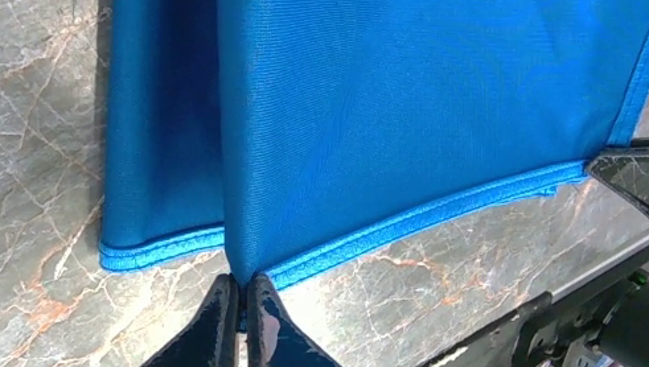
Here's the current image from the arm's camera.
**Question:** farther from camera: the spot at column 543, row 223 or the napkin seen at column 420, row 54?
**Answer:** spot at column 543, row 223

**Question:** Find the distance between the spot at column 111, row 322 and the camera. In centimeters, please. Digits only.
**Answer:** 18.0

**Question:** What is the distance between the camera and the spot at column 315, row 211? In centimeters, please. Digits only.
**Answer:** 18.3

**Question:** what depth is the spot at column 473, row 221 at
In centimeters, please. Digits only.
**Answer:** 28.7

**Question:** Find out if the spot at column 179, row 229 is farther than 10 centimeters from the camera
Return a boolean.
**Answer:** true

